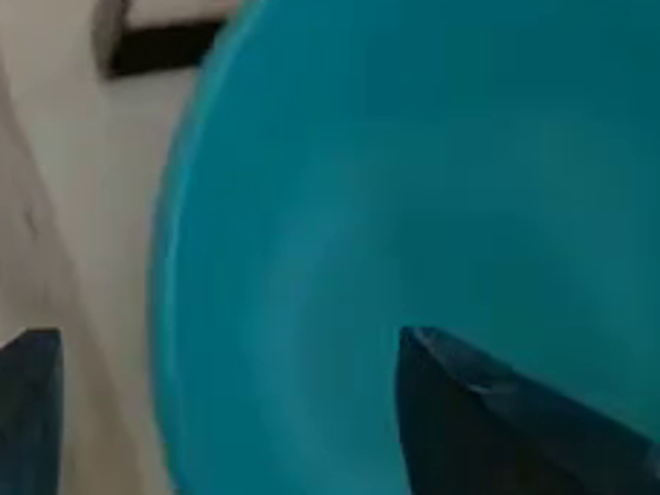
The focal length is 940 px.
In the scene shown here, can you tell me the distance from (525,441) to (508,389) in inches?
0.40

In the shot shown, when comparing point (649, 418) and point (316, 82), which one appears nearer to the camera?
point (316, 82)

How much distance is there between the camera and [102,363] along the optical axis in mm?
179

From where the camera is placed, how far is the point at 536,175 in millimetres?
195

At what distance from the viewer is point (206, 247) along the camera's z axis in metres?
0.135

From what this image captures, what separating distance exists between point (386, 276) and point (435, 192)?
0.019 meters

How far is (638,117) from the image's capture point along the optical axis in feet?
0.619

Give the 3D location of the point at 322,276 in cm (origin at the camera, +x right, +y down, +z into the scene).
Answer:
(-0.2, 0.5, 18.5)

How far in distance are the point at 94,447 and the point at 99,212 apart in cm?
4.6

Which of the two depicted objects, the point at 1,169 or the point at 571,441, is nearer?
the point at 571,441

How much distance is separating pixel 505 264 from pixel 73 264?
8.6cm

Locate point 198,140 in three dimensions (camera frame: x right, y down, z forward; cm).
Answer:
(-1.7, -1.4, 11.9)

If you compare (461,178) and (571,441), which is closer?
(571,441)

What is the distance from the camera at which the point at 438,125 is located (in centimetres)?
18.6

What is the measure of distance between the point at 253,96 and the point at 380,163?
51mm

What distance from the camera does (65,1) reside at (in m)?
0.188

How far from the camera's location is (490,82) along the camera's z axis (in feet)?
0.600

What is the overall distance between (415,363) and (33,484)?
0.136 ft

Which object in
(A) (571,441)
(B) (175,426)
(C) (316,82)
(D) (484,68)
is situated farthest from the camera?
(D) (484,68)

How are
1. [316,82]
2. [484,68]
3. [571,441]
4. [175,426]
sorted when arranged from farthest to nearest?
[484,68]
[316,82]
[175,426]
[571,441]

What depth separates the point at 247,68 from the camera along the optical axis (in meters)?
0.129

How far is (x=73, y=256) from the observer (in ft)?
0.591

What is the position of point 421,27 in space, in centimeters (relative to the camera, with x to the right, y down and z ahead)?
(1.5, -3.8, 16.6)
